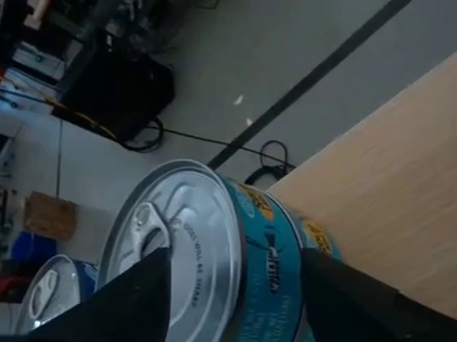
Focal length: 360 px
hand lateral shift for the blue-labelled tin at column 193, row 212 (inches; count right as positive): -0.6
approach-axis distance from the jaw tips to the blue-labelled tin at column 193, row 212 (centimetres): 1.6
